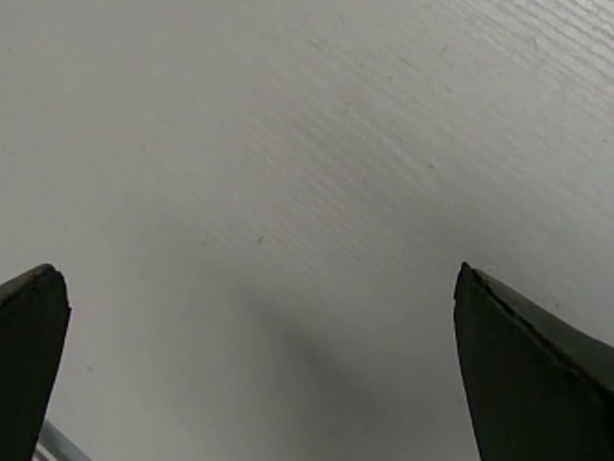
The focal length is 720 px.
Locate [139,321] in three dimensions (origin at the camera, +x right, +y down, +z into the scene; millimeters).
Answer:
(-71, 39, 306)

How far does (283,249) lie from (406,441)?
87mm

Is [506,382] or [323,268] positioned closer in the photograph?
[506,382]

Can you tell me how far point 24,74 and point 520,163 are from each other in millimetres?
207

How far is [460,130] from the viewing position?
0.833 feet

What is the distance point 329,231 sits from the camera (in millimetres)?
274

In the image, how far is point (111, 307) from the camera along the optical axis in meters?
0.309

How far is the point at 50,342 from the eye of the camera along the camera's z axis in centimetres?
13.9

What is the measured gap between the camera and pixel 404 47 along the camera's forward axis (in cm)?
25.5

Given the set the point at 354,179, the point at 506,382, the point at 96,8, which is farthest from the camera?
the point at 96,8

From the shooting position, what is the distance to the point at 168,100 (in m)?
0.286

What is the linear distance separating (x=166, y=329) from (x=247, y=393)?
4.3 centimetres

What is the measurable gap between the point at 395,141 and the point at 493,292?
140 millimetres

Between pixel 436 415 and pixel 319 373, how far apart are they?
47 millimetres

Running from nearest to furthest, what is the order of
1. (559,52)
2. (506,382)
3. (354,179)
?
(506,382)
(559,52)
(354,179)

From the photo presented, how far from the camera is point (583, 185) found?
0.245 m

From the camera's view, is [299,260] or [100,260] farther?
[100,260]

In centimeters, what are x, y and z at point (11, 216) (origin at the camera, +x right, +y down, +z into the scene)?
(-13.1, -0.6, 31.8)

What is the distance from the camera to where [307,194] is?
0.275 metres

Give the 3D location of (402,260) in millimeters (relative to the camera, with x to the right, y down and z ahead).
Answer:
(35, 11, 268)

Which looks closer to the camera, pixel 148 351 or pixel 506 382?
pixel 506 382

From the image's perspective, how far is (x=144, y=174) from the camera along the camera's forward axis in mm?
294

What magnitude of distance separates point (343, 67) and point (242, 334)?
0.113m
